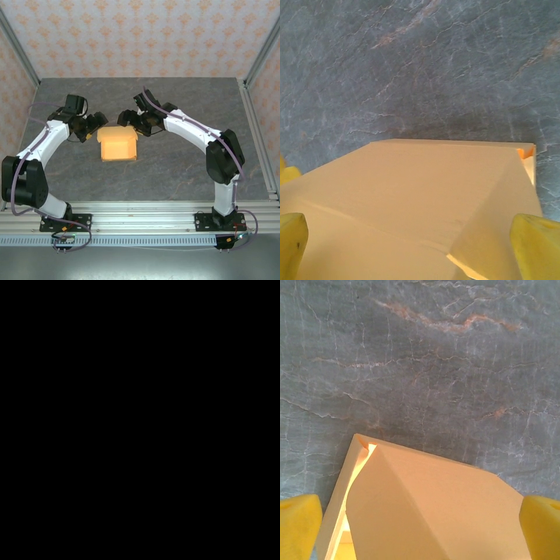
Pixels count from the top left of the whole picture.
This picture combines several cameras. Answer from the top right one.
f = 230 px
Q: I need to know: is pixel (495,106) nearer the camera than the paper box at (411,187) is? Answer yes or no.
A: No
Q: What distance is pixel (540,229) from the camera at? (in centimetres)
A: ~7.7 centimetres
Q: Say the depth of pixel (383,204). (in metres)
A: ~0.119 metres
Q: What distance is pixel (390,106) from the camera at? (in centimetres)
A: ~26.4 centimetres
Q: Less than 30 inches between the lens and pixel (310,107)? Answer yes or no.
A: Yes
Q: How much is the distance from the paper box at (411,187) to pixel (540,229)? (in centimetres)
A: ~7.2 centimetres
